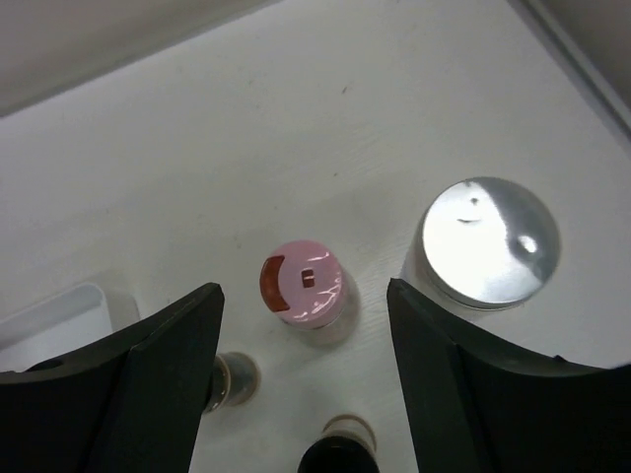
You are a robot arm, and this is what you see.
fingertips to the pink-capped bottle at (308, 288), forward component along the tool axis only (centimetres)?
About 3 cm

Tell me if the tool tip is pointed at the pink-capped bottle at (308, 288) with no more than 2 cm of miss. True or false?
False

